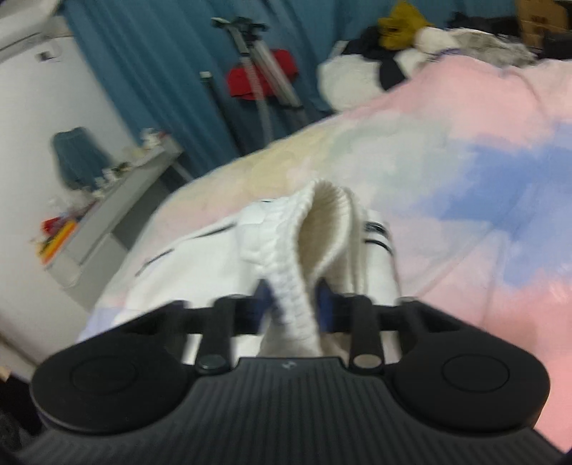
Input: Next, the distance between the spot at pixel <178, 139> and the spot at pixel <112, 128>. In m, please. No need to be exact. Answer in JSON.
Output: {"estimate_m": 0.62}
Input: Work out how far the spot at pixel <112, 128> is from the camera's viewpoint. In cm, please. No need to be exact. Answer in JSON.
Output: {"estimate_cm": 167}
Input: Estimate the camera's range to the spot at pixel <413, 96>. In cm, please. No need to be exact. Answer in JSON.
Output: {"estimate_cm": 38}
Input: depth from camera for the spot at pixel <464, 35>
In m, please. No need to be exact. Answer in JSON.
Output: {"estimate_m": 0.64}
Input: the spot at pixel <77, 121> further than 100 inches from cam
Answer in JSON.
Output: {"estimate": false}
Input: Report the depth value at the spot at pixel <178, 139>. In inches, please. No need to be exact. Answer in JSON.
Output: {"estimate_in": 71}
